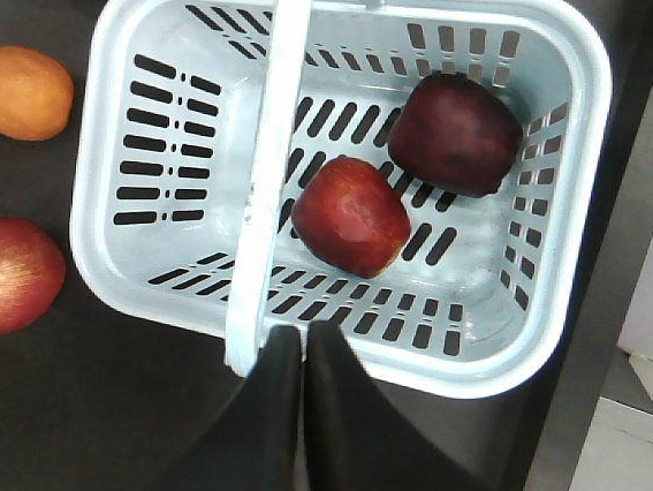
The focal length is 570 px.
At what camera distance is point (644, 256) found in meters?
0.337

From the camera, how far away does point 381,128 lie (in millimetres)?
425

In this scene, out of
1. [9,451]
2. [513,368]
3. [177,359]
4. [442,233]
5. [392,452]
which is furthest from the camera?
[9,451]

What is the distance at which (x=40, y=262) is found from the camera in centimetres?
44.9

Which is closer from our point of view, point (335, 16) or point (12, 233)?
point (335, 16)

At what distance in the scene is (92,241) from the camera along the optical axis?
0.329 m

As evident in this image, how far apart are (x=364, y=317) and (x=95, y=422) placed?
29.9 centimetres

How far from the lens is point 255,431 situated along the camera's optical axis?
7.9cm

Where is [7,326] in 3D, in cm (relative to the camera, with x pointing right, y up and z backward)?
(-25.3, -6.4, -44.8)

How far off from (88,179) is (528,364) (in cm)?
25.5

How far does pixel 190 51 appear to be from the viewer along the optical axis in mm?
370

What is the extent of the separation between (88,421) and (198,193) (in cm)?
23.8

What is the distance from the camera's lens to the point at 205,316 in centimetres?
30.8

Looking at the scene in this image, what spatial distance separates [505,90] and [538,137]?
4.1 centimetres

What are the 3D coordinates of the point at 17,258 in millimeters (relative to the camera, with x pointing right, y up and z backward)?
(-239, -10, -435)

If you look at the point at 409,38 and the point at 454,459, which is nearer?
the point at 409,38

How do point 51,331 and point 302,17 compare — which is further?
point 51,331

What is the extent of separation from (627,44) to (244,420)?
40.6 centimetres

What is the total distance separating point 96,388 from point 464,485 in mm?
499

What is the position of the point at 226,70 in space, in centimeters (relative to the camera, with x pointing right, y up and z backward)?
(-7.5, 12.9, -41.6)

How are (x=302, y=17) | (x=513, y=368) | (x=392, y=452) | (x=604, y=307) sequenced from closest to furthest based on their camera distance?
(x=392, y=452)
(x=302, y=17)
(x=513, y=368)
(x=604, y=307)

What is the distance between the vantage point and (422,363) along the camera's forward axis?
0.294 m

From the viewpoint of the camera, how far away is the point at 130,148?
1.143 feet
